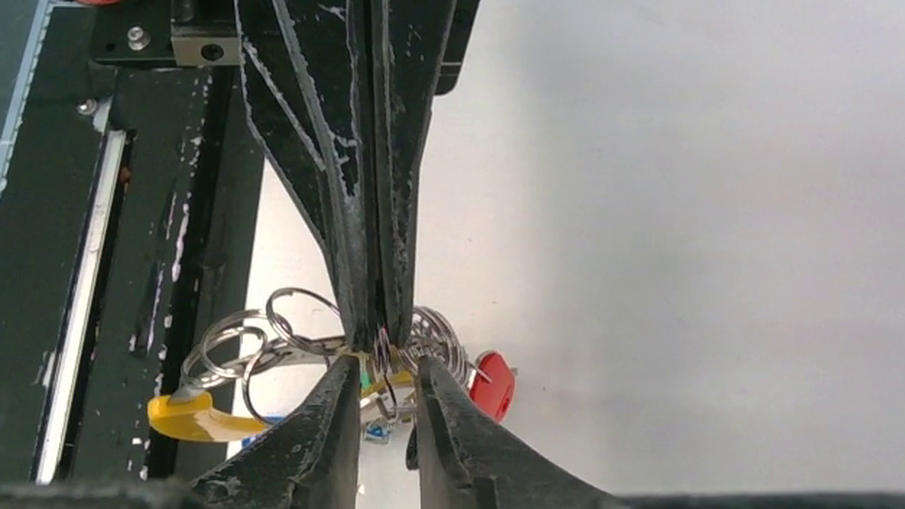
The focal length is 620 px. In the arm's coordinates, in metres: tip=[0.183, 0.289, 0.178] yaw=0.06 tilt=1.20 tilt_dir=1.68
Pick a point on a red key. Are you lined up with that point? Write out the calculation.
Red key: pixel (493, 388)
Going straight down, the gripper lands at: (386, 369)
Gap right in the image ≈ 0.033 m
Gap up in the image ≈ 0.021 m, ignoring height (the point only appears below the landing spot because of the viewpoint)
Image right, in the arm's axes = (cos(yaw), sin(yaw)) = (cos(0.06), sin(0.06)) = (0.998, 0.060)
Image up, in the arm's axes = (-sin(yaw), cos(yaw)) = (-0.060, 0.998)
Move = gap right × image right + gap up × image up = 0.033 × (0.998, 0.060) + 0.021 × (-0.060, 0.998) = (0.032, 0.023) m
Target = tip + move = (0.183, 0.289) + (0.032, 0.023) = (0.215, 0.312) m
Length of the move = √(0.032² + 0.023²) = 0.039 m
Lined up (within 0.02 m)? 0.039 ≥ 0.02, so no
